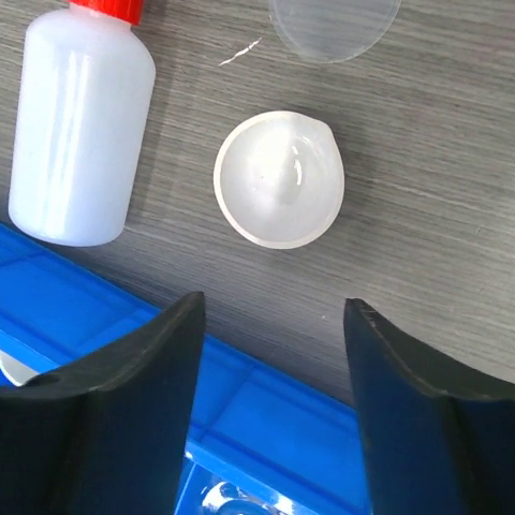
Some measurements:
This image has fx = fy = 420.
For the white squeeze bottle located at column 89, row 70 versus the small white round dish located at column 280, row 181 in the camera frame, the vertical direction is up.
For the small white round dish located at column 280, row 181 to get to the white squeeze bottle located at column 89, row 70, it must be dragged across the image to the left.
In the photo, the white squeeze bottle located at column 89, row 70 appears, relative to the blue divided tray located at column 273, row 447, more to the left.
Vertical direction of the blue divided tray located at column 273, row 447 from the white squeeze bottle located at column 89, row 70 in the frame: down
